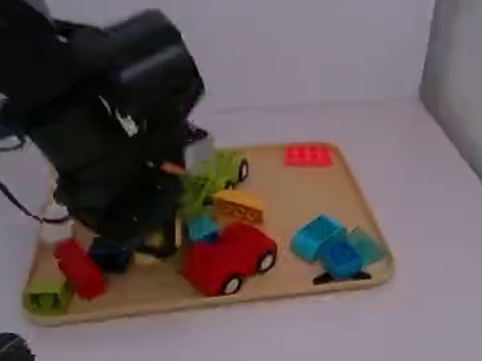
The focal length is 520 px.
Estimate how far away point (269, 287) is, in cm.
53.4
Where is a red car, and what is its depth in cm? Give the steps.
Location: (216, 268)
Edge pixels: (192, 283), (264, 234)
Size in pixels = √((264 - 192)² + (283 - 234)²) = 87 px
Physical size ≈ 9.2 cm
Distance = focal length × physical size / size in pixels = 520 × 9.2 / 87 = 55.0 cm
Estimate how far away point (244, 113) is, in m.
0.836
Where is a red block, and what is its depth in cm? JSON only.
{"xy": [77, 265], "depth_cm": 50.8}
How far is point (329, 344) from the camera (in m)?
0.482
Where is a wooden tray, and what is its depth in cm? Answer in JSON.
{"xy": [296, 195], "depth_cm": 65.8}
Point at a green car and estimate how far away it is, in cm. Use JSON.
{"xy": [225, 169], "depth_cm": 65.7}
